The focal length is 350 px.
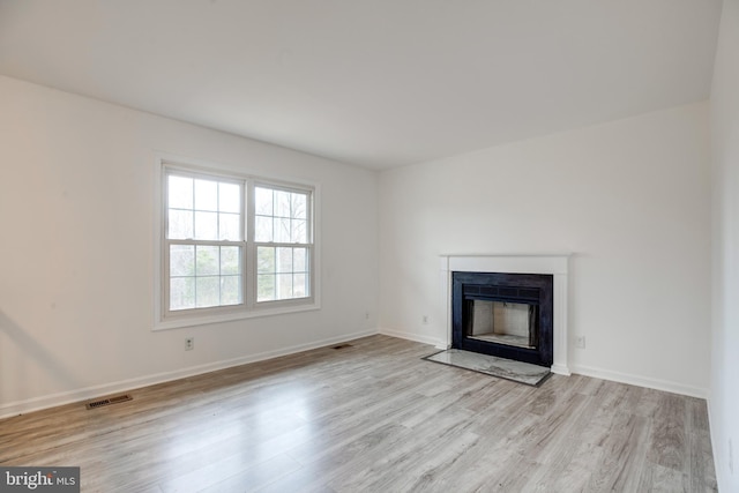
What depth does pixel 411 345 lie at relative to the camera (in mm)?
4719

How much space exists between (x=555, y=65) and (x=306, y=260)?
342 centimetres

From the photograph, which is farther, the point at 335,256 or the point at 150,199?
the point at 335,256

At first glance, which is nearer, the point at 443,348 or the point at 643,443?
the point at 643,443

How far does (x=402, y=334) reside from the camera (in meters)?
5.19

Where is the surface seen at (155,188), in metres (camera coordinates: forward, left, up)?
(3.32, 2.05, 0.55)

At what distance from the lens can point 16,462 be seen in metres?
2.04

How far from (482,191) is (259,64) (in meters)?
3.00

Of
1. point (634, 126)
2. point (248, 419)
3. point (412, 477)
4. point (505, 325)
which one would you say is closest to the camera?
point (412, 477)

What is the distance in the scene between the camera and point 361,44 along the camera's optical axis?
7.14 ft

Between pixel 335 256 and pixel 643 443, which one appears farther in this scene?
pixel 335 256

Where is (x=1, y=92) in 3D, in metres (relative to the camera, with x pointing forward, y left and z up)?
(2.61, 2.76, 1.15)

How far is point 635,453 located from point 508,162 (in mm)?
3027

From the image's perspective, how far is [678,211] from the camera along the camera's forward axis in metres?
3.06

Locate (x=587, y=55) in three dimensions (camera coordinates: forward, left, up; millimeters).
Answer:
(2299, -1441, 1262)

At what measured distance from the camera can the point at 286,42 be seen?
85.1 inches

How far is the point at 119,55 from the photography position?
2332mm

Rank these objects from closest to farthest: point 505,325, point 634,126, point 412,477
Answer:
point 412,477 < point 634,126 < point 505,325

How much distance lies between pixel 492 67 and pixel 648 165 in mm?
1959

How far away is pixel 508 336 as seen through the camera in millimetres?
4301

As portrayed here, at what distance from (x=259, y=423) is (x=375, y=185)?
3862 mm

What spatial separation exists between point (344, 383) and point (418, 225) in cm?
255

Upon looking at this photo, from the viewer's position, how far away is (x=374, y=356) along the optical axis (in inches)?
166
